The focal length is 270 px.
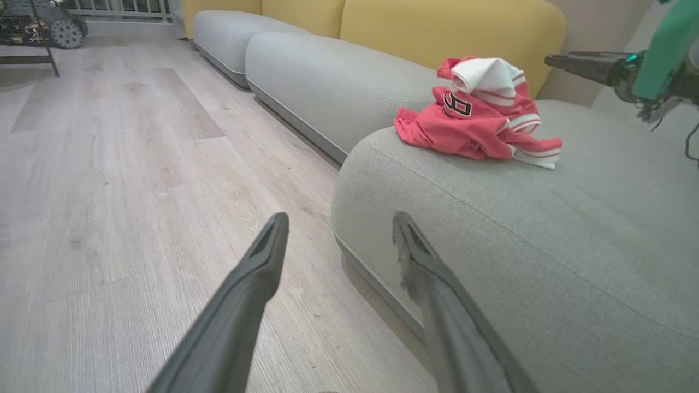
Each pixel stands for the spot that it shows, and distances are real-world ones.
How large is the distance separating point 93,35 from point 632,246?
3.918 meters

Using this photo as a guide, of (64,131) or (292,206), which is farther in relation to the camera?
(64,131)

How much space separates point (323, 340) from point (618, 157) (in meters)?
0.728

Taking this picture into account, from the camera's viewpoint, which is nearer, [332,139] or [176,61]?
[332,139]

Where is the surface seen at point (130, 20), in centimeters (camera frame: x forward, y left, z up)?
(271.4, 230.7, 177.4)

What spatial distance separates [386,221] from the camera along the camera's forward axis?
46.8 cm

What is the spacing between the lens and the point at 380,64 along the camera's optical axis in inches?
41.17

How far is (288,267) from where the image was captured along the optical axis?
65.5 cm

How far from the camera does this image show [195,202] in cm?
79.4

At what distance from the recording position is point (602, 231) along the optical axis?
0.330 metres

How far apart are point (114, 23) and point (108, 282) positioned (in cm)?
329.7

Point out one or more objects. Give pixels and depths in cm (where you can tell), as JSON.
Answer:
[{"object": "wheeled cart", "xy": [49, 27]}, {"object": "seat", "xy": [546, 246], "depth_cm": 32.4}]

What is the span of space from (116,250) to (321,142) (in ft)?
2.352

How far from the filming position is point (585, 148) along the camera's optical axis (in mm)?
548

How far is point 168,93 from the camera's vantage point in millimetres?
1477

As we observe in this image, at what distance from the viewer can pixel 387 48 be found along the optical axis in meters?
1.473

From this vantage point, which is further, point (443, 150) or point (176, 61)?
point (176, 61)

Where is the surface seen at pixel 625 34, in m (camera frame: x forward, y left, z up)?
(0.959, -1.077, 0.593)
